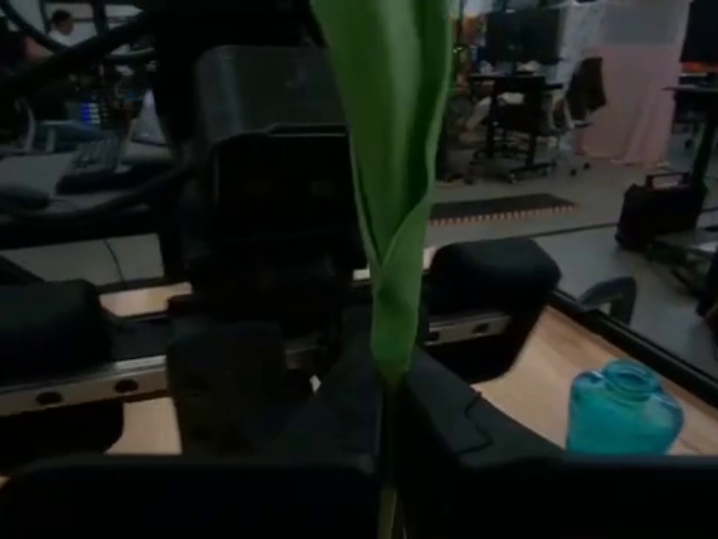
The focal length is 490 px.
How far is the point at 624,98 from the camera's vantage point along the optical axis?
4.653 m

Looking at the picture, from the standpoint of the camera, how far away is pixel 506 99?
4602 millimetres

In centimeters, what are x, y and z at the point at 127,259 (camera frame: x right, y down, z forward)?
(-39.0, -1.6, 79.5)

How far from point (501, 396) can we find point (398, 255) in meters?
0.412

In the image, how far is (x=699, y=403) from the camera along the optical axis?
0.452 m

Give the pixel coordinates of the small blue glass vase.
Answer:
[621, 412]

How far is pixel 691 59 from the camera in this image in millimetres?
2567

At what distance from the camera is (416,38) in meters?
0.075

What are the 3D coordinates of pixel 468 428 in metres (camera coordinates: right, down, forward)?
(0.014, 0.021, 0.064)

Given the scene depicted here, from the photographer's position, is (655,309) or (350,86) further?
(655,309)

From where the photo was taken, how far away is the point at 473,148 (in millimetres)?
4819

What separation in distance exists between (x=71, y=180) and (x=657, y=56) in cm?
504.1

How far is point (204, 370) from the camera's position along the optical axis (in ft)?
0.420

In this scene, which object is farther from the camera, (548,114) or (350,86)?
(548,114)

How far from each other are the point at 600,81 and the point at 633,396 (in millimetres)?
5103

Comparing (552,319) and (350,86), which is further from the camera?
(552,319)

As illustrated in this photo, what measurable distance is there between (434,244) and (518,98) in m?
2.523

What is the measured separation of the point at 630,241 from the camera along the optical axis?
2981 mm

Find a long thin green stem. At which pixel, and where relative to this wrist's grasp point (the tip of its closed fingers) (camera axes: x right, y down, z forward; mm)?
(389, 178), offset (-1, -34, -28)
